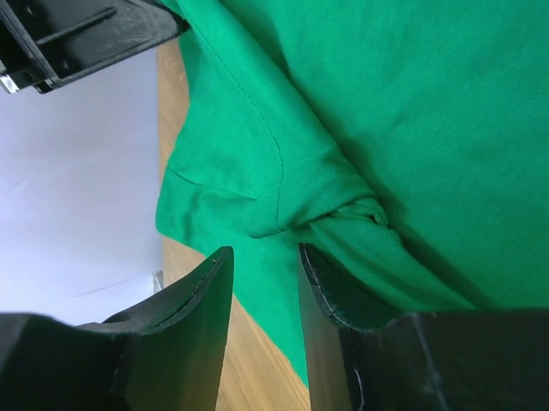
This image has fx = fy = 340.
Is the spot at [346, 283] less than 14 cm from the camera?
yes
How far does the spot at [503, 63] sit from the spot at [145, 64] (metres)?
0.422 m
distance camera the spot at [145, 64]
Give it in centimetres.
41.3 cm
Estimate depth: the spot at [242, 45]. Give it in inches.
5.8 in
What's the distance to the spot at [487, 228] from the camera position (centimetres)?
8.6 cm
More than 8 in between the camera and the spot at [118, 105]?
yes
